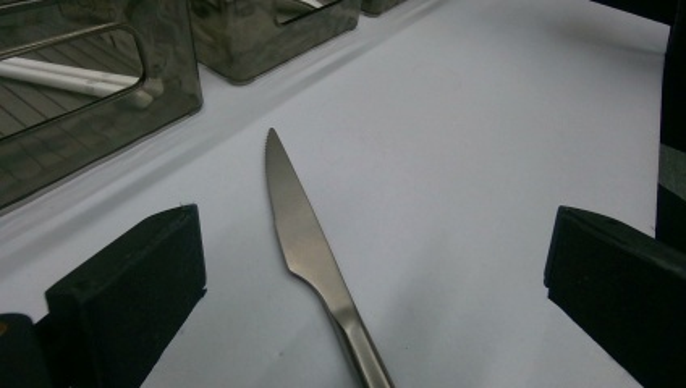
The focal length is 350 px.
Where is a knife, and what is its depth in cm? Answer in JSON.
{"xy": [311, 262], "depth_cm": 15.7}
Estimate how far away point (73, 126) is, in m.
0.16
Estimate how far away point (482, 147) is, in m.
0.23
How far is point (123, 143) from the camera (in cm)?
18.3
